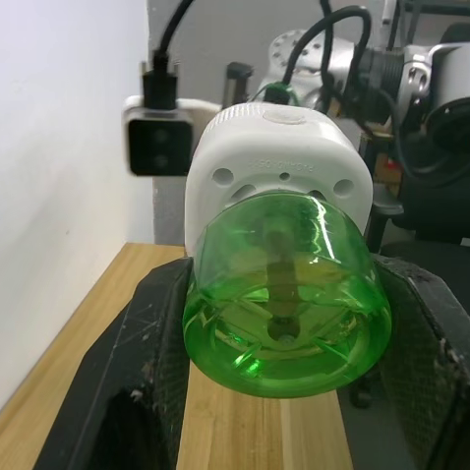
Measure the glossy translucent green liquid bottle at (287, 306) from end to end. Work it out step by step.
Physical span ≈ 4.5 cm
Edges: (287, 192), (287, 396)
Apparent span = 396 - 192 = 204 px
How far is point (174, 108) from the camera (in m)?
0.229
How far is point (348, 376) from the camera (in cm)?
7.9
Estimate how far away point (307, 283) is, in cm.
7.2
